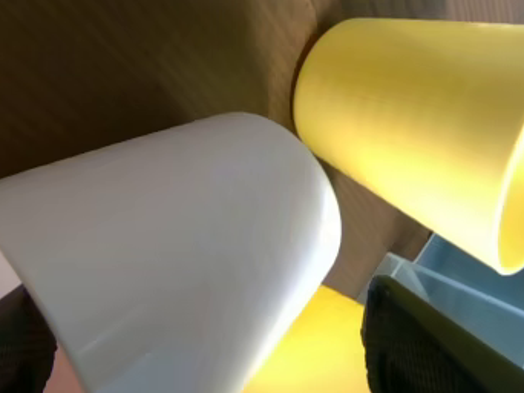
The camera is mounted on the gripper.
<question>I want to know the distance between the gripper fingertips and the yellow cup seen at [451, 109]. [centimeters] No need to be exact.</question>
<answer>9</answer>
